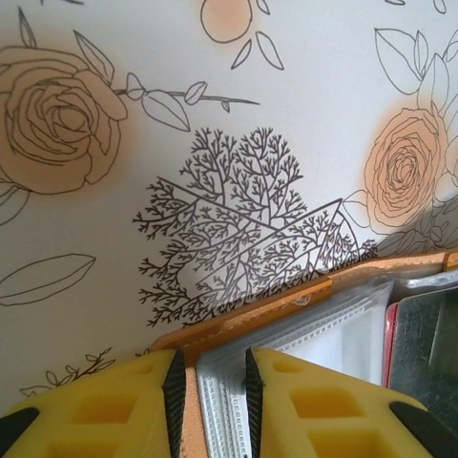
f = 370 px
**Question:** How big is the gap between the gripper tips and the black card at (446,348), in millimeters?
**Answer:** Distance is 97mm.

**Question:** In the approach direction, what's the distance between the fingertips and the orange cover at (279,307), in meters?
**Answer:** 0.016m.

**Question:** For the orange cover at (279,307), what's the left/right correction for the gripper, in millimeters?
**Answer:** Approximately 19mm to the right.

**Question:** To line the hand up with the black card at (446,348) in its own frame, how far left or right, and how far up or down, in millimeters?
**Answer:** It's 87mm to the right and 27mm down.

